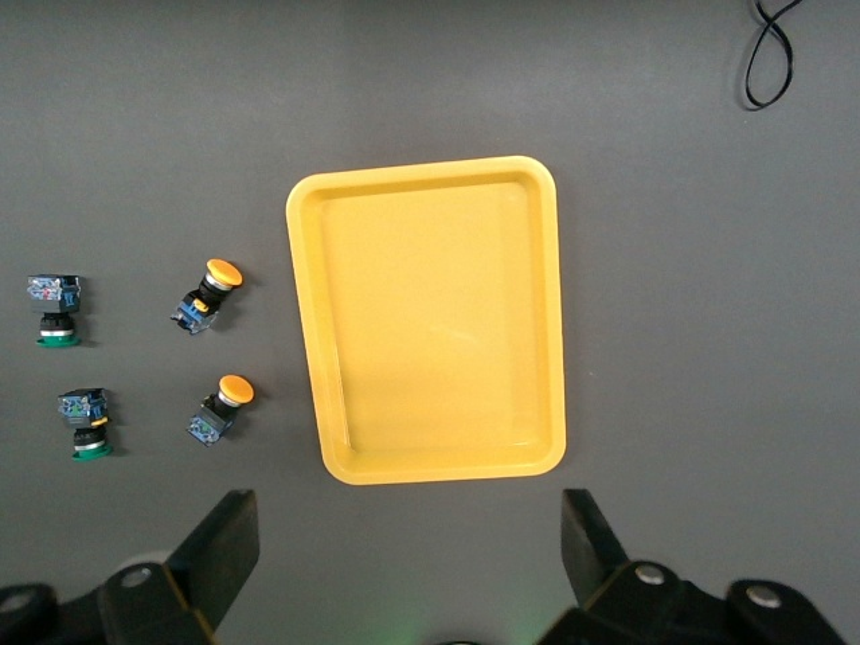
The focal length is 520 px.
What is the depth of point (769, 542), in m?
0.60
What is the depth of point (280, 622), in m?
0.66
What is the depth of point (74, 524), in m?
0.65
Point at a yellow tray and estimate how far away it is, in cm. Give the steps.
Pixel: (425, 262)
Edges: (418, 166), (440, 478)
Apparent size = sqrt((440 - 418)^2 + (478 - 166)^2) = 313 px
Physical size: about 32.9 cm
Depth = focal length * physical size / apparent size = 520 * 32.9 / 313 = 54.7 cm
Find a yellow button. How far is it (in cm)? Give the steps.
Pixel: (234, 386)
Edges: (220, 380), (252, 397)
Apparent size = sqrt((252 - 220)^2 + (397 - 380)^2) = 36 px
Physical size: about 3.9 cm
Depth = focal length * physical size / apparent size = 520 * 3.9 / 36 = 56.3 cm
